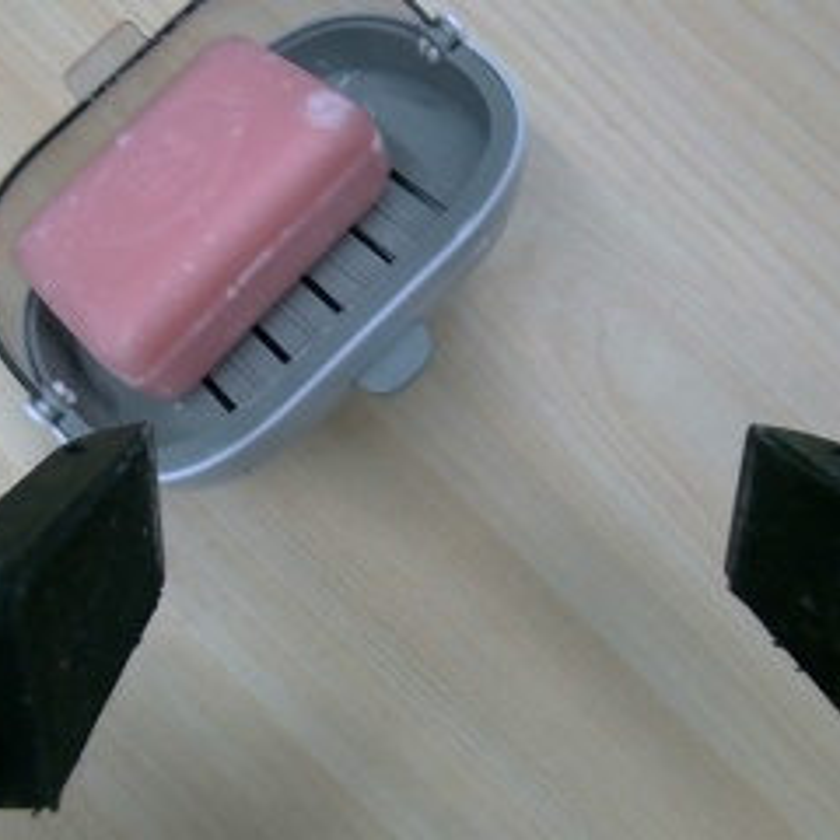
**Question:** Determine the physical width of the pink soap bar @ [236, 180].
**Answer:** 5.3 centimetres

**Question:** How long do you think the pink soap bar @ [236, 180] is?
**Answer:** 7.8 centimetres

**Question:** So how far away from us is the pink soap bar @ [236, 180] in this picture?
**Answer:** 16.5 centimetres

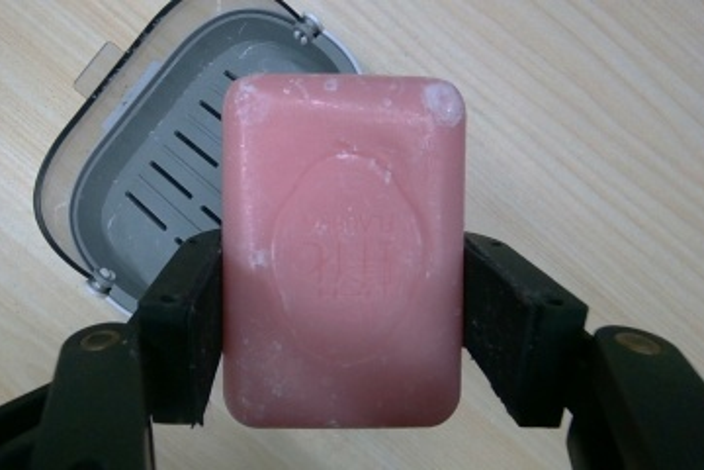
**Question:** So how far away from us is the grey soap dish @ [128, 200] in this picture?
**Answer:** 18.3 centimetres

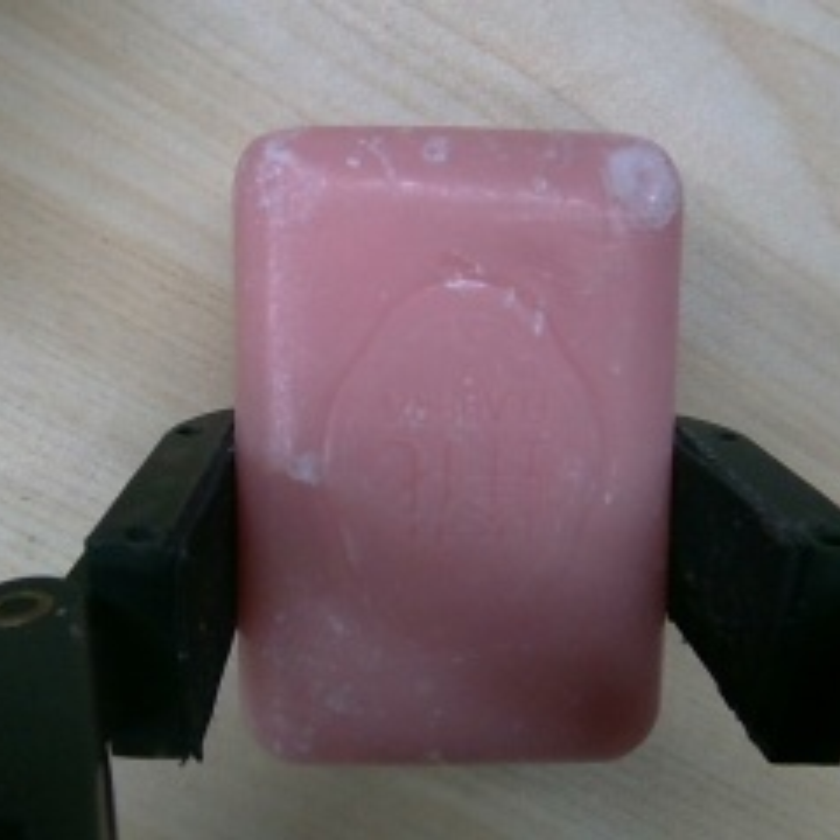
**Question:** So how far away from us is the pink soap bar @ [460, 253] in this picture?
**Answer:** 7.5 centimetres

